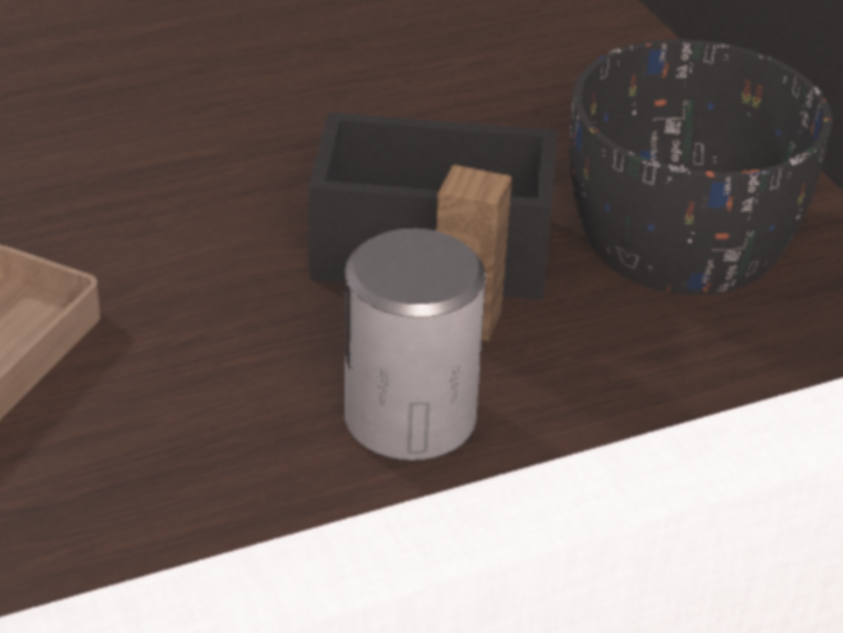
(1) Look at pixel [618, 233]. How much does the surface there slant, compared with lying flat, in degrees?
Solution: roughly 79 deg
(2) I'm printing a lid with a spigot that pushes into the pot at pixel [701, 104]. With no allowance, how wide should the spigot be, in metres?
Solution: roughly 0.149 m
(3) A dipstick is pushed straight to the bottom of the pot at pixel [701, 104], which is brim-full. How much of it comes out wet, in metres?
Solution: roughly 0.097 m
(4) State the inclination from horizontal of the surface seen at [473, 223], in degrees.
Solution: roughly 90 deg
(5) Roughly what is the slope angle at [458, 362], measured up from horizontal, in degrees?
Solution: roughly 90 deg
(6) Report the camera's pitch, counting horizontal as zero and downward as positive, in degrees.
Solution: roughly 39 deg
